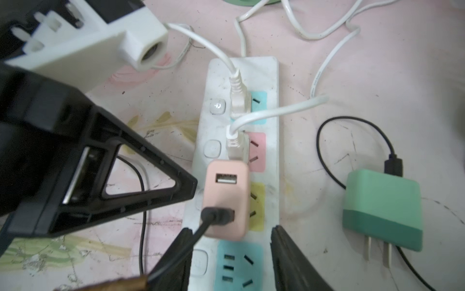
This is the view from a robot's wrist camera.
Operator: Camera distance of the pink USB adapter seen at (226,199)? Roughly is fine. Tell me briefly.
Robot: About 90 mm.
Operator: Camera distance of the white power strip? Roughly is fine. Tell me briefly.
Robot: About 141 mm.
Operator: Camera distance of the green adapter seen at (382,211)? Roughly is fine. Tell me briefly.
Robot: About 118 mm.
Operator: How far do I need to slide sideways to line up with the pink USB adapter seen at (226,199)? Roughly is fine. Tell me briefly.
Robot: Roughly 3 mm left for the pink USB adapter seen at (226,199).
Operator: distance left right from fingers to the green adapter seen at (382,211)? Roughly is fine. Tell me briefly.
Robot: Looks like 110 mm right.
Operator: Looking at the wrist feed, should the fingers be moved up or down to point at the white power strip? Tell me briefly.
Robot: Nudge it up.
Operator: Where's the white power strip relative to the claw, left or right? Tell me briefly.
Robot: Hmm, right.
